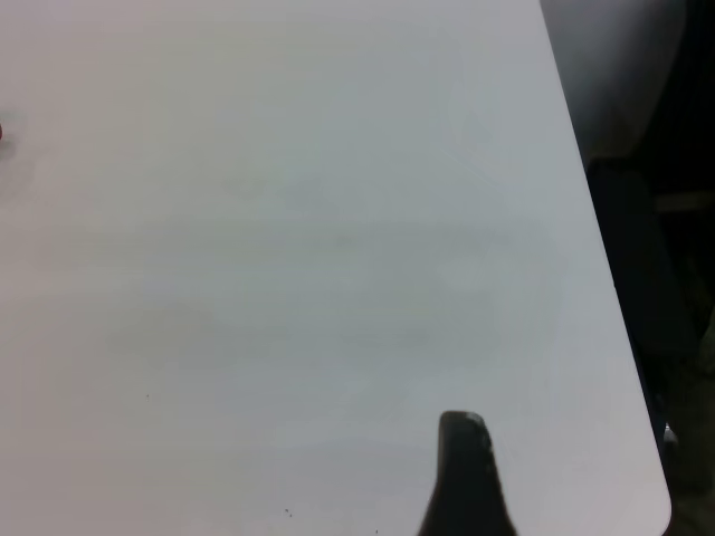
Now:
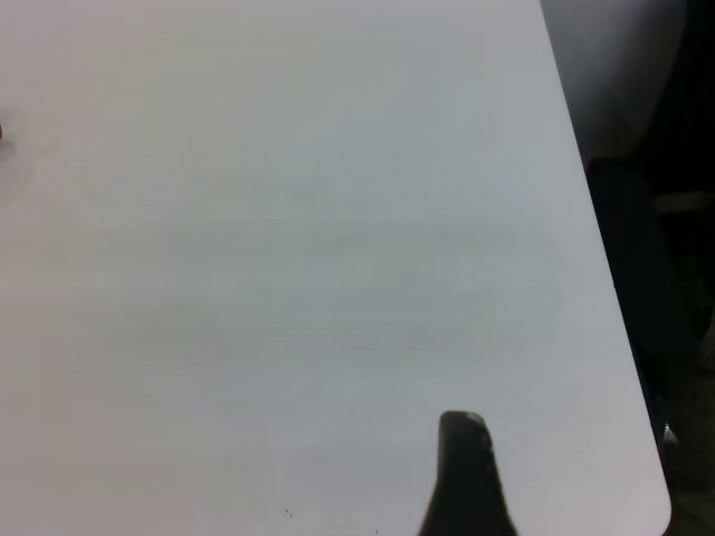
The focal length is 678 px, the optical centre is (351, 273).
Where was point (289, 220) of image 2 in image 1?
[289, 220]
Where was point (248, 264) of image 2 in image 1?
[247, 263]
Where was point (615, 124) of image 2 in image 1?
[614, 124]
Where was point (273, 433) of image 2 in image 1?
[272, 433]
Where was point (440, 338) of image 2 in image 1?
[440, 338]
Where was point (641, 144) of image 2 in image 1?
[641, 144]
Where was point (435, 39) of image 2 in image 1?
[434, 39]
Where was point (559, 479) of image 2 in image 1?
[558, 479]
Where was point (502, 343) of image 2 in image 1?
[501, 343]
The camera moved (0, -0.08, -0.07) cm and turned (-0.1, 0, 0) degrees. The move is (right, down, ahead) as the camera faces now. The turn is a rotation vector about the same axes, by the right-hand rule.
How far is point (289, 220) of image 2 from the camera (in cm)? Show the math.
In image 1: (289, 220)
Lens distortion: small
With the camera's turn undone = (289, 220) rotated by (0.1, 0, 0) degrees = (289, 219)
Disparity in y = 219 − 220 = -1 px, too small to triangulate
Estimated depth ≈ 55.9 cm
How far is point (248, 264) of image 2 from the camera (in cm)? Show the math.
In image 1: (247, 263)
Lens distortion: small
With the camera's turn undone = (247, 263) rotated by (0.1, 0, 0) degrees = (247, 262)
Disparity in y = 262 − 264 = -2 px, too small to triangulate
Estimated depth ≈ 53.7 cm
